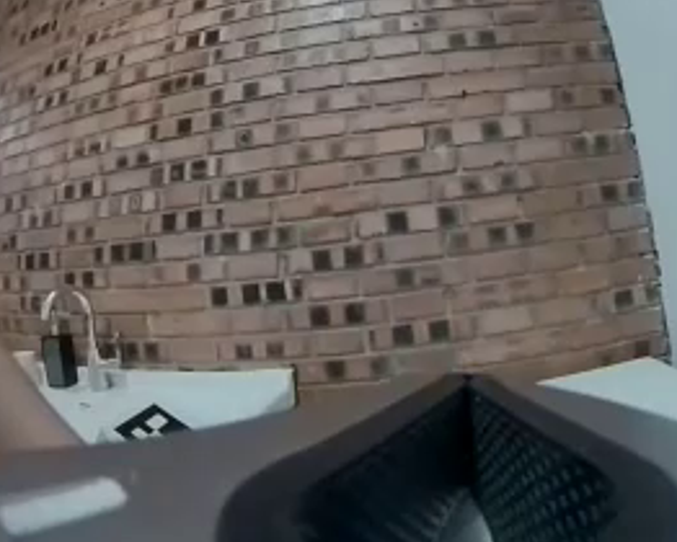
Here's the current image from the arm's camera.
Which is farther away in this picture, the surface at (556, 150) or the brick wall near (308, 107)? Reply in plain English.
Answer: Comparing how far the surface at (556, 150) and the brick wall near (308, 107) are from the camera, the farther is the brick wall near (308, 107).
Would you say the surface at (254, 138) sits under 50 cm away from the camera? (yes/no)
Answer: no
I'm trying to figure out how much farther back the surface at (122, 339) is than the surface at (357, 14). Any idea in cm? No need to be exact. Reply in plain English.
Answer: With the surface at (357, 14) set to zero depth, the surface at (122, 339) sits at 20 cm.
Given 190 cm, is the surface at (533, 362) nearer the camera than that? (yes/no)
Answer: yes
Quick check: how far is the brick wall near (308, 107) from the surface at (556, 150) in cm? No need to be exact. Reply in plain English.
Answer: The straight-line distance between the brick wall near (308, 107) and the surface at (556, 150) is 58 cm.
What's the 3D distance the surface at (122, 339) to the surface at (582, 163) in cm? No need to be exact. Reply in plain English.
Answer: In the real scene, the surface at (122, 339) and the surface at (582, 163) are separated by 120 cm, point to point.
